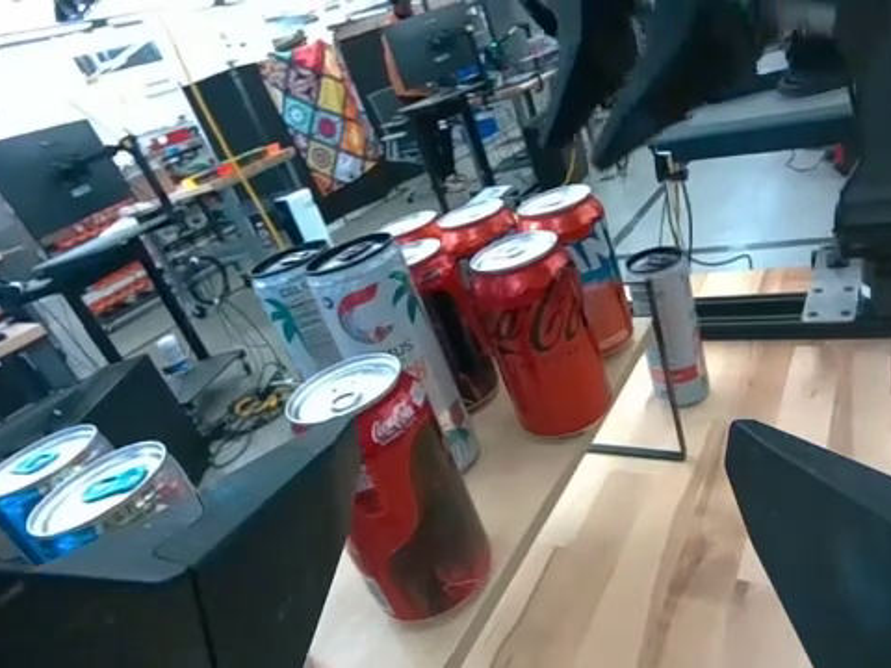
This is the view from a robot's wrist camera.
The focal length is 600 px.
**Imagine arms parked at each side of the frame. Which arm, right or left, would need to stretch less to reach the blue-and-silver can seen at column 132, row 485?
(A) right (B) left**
(B) left

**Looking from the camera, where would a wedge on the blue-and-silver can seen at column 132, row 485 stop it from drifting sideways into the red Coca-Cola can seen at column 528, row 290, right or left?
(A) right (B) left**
(A) right

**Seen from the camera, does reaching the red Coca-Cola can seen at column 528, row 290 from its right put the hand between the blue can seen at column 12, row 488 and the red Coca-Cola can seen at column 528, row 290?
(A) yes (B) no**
(B) no

